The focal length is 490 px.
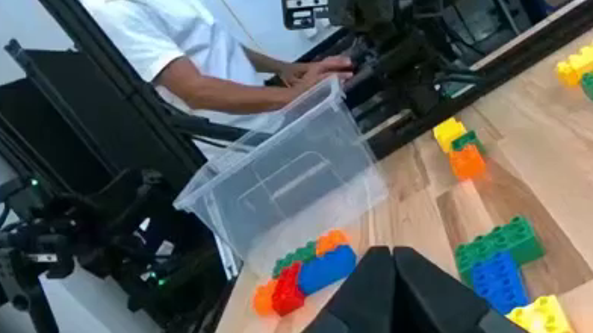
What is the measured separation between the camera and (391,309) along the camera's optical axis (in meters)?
0.074

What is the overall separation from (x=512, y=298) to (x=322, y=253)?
0.922ft

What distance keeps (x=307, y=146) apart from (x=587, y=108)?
0.311 meters

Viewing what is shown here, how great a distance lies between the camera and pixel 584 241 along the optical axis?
33.0cm

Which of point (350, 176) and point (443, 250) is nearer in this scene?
point (443, 250)

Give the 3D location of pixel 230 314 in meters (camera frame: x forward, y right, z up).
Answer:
(0.634, -0.082, -0.189)

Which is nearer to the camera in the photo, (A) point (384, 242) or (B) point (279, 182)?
(A) point (384, 242)

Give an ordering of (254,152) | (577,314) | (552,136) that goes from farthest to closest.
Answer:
(254,152) → (552,136) → (577,314)

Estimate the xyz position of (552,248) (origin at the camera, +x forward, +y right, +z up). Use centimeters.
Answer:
(34.5, 19.1, -6.1)

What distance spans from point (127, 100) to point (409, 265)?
2.601 feet

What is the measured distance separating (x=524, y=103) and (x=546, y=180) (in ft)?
0.655

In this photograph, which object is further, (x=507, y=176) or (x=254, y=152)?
(x=254, y=152)

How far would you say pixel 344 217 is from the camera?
2.094ft

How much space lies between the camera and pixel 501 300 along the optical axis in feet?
1.005

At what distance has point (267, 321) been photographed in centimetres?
54.7

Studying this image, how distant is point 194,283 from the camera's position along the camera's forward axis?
900 millimetres

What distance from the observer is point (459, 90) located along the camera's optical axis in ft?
2.396

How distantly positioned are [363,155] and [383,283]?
1.733 feet

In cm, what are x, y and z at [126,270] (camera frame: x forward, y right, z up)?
(90.5, -30.0, -18.6)

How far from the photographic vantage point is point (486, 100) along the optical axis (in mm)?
679

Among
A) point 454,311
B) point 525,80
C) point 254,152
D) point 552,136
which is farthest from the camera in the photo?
point 525,80

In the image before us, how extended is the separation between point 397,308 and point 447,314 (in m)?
0.013

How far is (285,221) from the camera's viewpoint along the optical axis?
0.634 m
